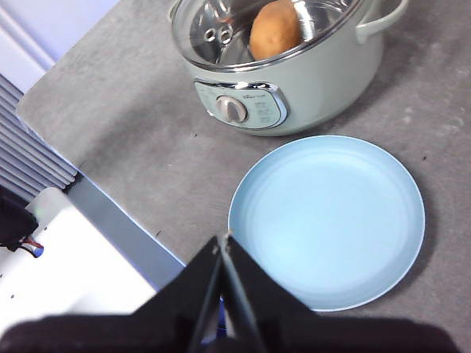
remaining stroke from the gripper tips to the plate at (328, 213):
9.4 inches
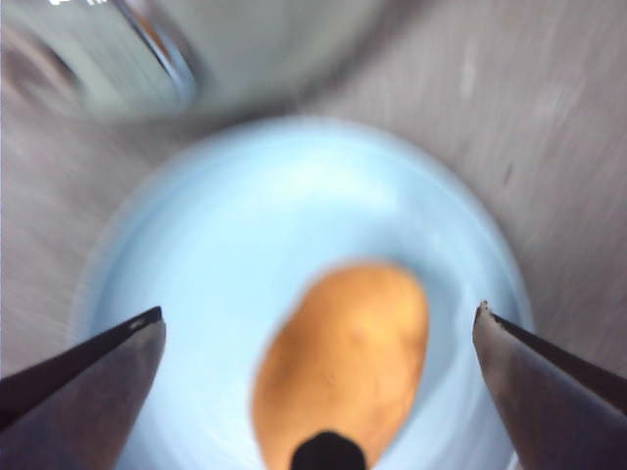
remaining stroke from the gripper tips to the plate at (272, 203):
4.0 inches
